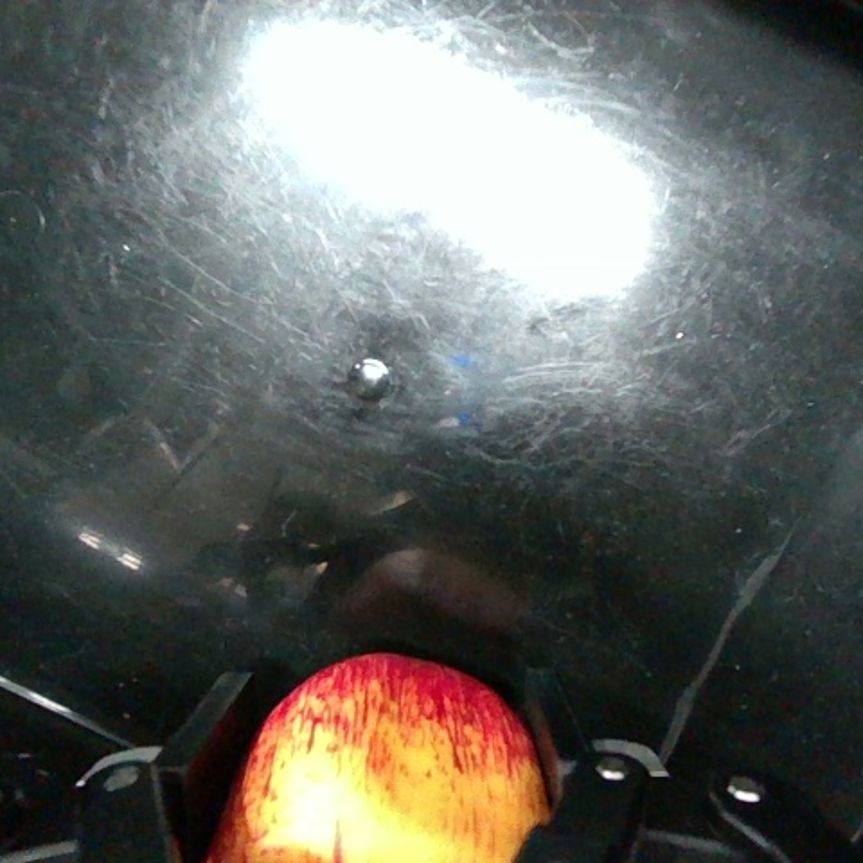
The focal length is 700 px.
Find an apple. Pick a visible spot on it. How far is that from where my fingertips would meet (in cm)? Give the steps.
Where the fingertips would meet: pixel (391, 702), depth ≈ 16.4 cm
Apple: pixel (391, 759), depth ≈ 11.5 cm
Ahead = object depth − fingertip depth = 11.5 − 16.4 = -4.9 cm
Right of the fingertips ≈ 0.3 cm
Down from the fingertips ≈ -0.9 cm
Total distance = √(ahead² + right² + down²) = √((-4.9)² + 0.3² + (-0.9)²) = 5.0 cm
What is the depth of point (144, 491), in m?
0.162
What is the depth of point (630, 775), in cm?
10.9
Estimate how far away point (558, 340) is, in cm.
15.0
